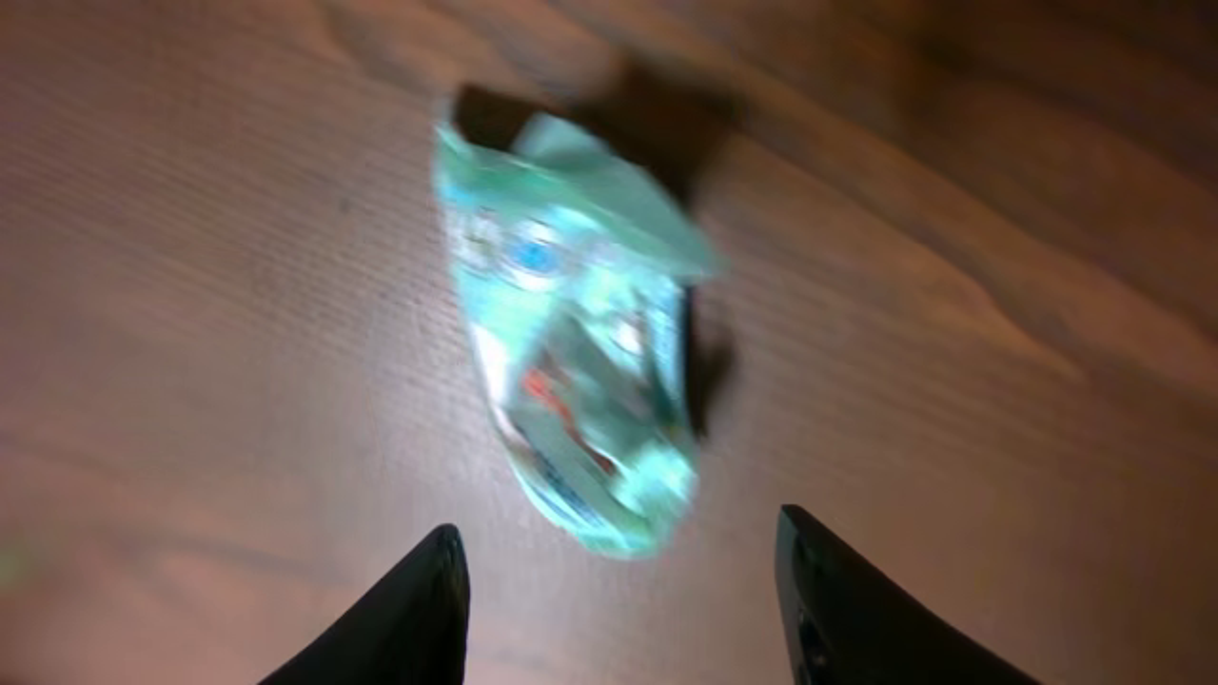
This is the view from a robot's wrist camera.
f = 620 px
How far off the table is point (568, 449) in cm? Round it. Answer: About 4 cm.
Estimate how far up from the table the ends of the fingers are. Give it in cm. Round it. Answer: About 9 cm.
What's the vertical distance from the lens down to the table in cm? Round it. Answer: About 16 cm.
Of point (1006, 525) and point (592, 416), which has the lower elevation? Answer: Point (1006, 525).
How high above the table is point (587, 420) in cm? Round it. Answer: About 4 cm.
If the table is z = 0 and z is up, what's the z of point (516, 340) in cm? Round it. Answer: About 4 cm.
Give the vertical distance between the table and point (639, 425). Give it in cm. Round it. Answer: About 3 cm.
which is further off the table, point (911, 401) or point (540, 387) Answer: Point (540, 387).
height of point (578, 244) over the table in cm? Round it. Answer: About 4 cm.
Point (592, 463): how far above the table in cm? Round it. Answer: About 4 cm.
